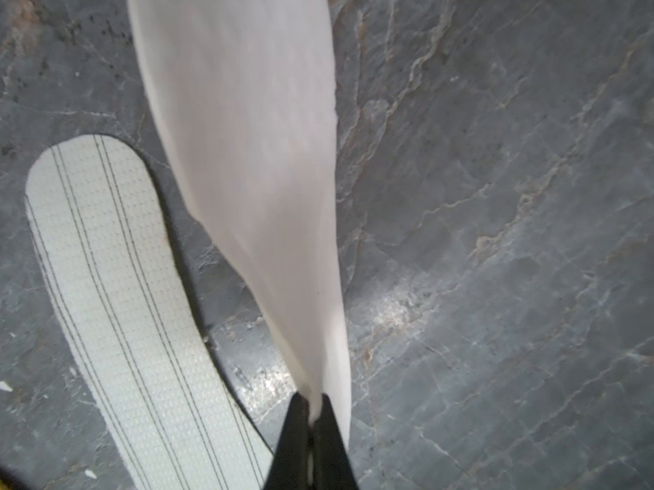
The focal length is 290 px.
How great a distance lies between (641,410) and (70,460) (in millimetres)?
282

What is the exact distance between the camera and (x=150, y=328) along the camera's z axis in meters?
0.120

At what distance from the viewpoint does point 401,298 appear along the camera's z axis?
5.13 inches

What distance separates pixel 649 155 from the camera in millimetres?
127

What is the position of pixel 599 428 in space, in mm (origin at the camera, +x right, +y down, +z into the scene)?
(136, 86, 150)

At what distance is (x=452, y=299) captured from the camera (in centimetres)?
13.2

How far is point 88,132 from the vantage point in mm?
108

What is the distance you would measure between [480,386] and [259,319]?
110 mm

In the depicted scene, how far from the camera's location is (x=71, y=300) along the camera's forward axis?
0.384ft

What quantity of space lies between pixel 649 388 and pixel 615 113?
4.90 inches

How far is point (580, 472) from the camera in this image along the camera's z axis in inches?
6.08

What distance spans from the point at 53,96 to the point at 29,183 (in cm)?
3.4

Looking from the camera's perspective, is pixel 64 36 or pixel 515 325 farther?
pixel 515 325

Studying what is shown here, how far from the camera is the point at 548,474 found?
15.3 cm

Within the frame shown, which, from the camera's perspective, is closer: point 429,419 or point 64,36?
point 64,36

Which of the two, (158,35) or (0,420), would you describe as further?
(0,420)

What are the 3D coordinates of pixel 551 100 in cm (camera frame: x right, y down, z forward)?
(9.0, -5.4, 12.0)
